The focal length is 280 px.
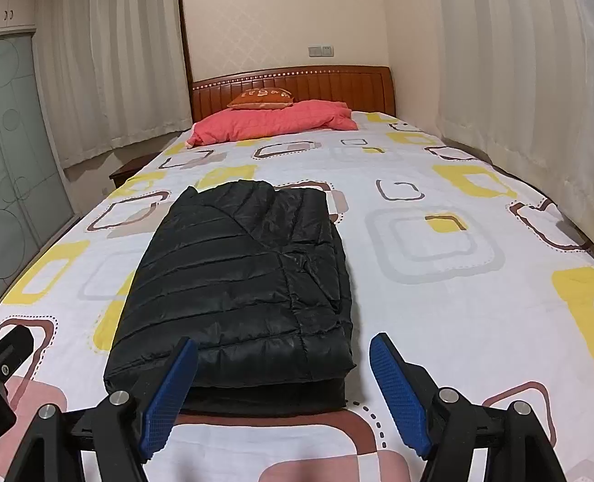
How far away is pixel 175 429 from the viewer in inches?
8.34

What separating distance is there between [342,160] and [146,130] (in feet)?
5.204

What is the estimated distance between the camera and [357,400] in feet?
0.789

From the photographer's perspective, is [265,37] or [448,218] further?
[265,37]

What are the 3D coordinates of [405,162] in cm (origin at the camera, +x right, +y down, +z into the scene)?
(35.4, -26.3, 84.5)

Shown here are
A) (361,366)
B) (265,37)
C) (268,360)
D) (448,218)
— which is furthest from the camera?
(265,37)

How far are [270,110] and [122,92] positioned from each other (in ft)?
3.741

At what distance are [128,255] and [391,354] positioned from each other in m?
0.542

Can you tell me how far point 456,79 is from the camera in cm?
83.1

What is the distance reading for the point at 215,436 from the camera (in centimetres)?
20.9

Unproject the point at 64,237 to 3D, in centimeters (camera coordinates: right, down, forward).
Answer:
(-68.9, -3.2, 62.2)

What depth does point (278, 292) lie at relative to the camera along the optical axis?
0.241 metres

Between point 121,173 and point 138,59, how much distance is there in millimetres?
851

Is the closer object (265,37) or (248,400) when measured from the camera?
(248,400)

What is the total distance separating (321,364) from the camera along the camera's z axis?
19.7cm

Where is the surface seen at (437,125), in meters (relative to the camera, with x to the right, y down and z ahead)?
(0.644, -0.545, 1.096)

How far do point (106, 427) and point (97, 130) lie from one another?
7.814 ft

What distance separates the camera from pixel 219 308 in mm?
232

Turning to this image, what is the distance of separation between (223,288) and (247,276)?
26mm

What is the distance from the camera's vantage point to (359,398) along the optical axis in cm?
24.2

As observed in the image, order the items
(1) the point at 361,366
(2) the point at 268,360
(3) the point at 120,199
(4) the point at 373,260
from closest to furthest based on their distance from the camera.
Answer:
(2) the point at 268,360 → (1) the point at 361,366 → (4) the point at 373,260 → (3) the point at 120,199

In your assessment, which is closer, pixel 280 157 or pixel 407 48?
pixel 280 157

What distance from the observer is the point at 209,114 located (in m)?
1.730
